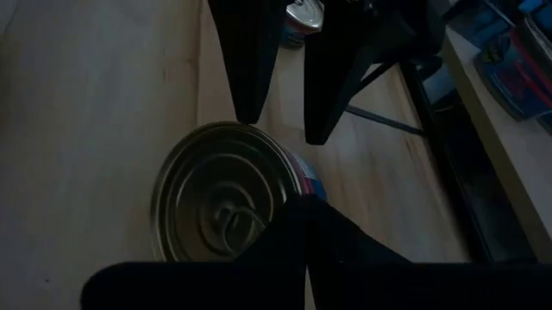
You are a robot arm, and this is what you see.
| closer one (the point at (412, 118), the point at (26, 180)) | point at (26, 180) |
| camera range to the point at (425, 234) (millimetres) | 349 |
| farther target (the point at (8, 79), the point at (92, 80)) | point at (92, 80) |
| straight-line distance the point at (538, 71) to the point at (92, 80) (millimetres) | 350 |
| the point at (538, 71) observed depth (millimetres) | 220 |
| real distance the point at (8, 79) to the point at (26, 180) (millimetres) | 74 |
